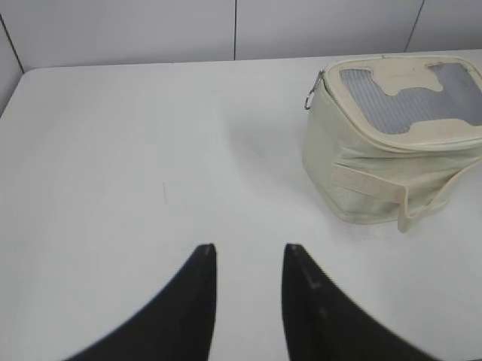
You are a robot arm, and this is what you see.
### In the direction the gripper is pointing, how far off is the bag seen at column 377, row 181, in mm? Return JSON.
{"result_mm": 260}

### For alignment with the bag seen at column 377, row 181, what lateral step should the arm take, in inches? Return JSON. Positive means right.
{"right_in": 5.4}

